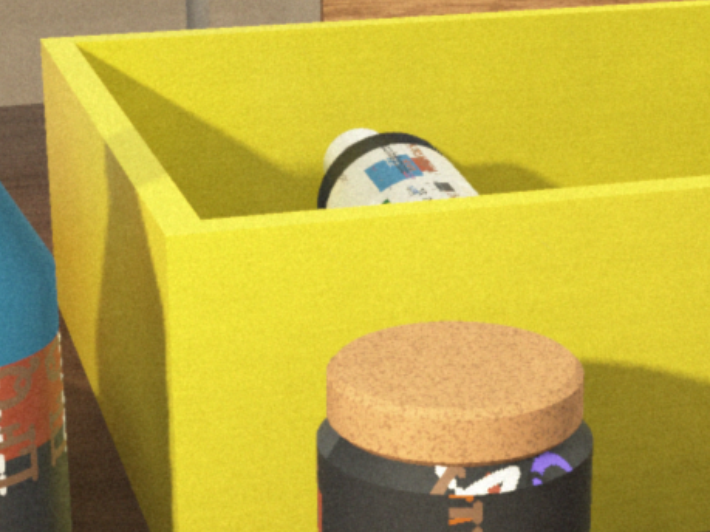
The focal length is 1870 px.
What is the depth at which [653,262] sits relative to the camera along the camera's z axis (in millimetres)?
584

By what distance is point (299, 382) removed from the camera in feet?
1.846

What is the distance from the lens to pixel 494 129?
2.851 feet

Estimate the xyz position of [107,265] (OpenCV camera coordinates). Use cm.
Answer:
(-8.8, 0.0, 66.7)

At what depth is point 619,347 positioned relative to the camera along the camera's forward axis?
1.934ft

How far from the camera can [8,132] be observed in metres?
2.083

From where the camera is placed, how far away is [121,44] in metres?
0.809

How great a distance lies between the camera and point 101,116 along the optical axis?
67.5 centimetres

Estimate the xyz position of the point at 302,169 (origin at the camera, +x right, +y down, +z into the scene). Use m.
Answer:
(-0.024, -0.044, 0.849)

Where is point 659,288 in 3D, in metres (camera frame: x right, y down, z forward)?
(0.096, 0.007, 0.587)

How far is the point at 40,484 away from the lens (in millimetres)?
495

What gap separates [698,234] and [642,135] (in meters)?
0.312

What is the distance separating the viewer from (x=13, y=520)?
19.26 inches
